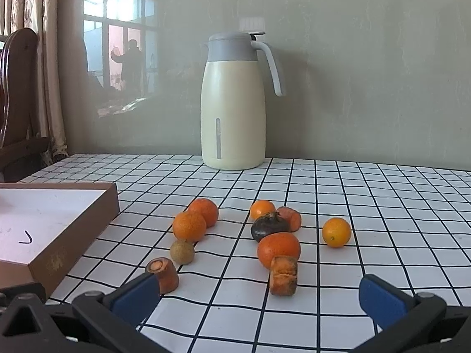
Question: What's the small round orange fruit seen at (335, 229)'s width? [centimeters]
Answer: 3.3 cm

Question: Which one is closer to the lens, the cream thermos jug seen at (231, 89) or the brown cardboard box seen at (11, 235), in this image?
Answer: The brown cardboard box

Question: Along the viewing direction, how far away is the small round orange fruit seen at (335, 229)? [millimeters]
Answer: 334 mm

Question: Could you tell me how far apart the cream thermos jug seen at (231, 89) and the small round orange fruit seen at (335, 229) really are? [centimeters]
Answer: 34.8 cm

